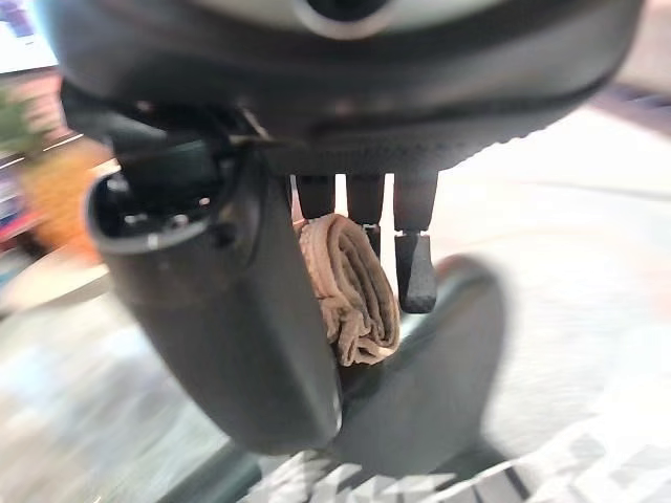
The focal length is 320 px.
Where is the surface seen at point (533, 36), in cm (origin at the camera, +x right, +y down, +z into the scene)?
(2.6, -2.9, 4.1)

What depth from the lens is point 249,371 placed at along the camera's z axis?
0.232 feet

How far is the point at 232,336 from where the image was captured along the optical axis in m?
0.065

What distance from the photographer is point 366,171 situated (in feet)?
0.233

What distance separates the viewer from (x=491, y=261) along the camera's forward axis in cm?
21.5

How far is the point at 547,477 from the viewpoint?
108 mm

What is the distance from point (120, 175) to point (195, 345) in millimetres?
35

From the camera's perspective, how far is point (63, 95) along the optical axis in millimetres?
50

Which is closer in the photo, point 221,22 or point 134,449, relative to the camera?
point 221,22

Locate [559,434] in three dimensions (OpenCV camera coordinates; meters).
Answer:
(0.085, 0.065, 0.119)

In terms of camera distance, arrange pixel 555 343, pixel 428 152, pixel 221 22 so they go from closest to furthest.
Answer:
pixel 221 22
pixel 428 152
pixel 555 343

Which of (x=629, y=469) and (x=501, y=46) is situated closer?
(x=501, y=46)

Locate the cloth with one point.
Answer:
(350, 288)

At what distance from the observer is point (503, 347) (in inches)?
6.20

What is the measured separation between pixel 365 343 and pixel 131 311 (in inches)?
3.08

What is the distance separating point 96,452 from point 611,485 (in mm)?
253

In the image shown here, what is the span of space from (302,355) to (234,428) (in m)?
0.027

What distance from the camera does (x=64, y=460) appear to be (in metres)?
0.192
